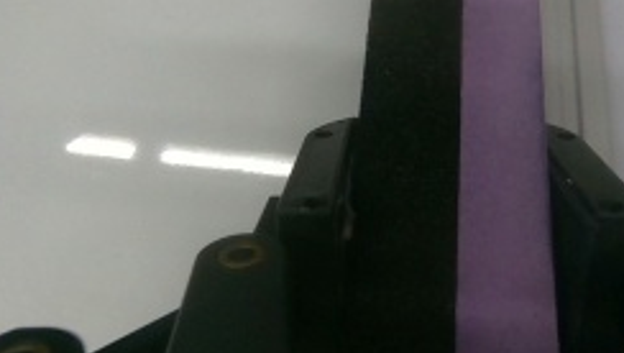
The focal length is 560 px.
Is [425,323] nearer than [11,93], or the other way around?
[425,323]

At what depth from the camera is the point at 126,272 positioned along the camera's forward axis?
0.136 meters

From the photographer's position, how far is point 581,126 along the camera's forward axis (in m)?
0.126

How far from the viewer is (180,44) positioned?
6.19 inches

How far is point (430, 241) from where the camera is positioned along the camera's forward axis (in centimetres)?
7.9

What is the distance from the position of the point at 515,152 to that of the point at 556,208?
0.034ft

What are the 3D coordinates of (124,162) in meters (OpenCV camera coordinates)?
(-0.047, -0.004, 0.147)

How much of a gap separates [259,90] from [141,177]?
3.6 cm

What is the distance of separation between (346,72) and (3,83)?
9.5cm

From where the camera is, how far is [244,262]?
0.236ft

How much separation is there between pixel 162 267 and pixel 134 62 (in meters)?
0.058

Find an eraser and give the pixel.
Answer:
(461,126)

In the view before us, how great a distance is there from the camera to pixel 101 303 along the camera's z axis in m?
0.135

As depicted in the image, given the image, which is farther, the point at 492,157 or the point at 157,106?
the point at 157,106

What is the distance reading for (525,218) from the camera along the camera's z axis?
0.079 m

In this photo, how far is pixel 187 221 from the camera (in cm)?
13.8

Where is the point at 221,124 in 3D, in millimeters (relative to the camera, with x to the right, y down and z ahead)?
(-23, -14, 146)

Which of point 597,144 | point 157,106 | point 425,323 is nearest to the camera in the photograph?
point 425,323
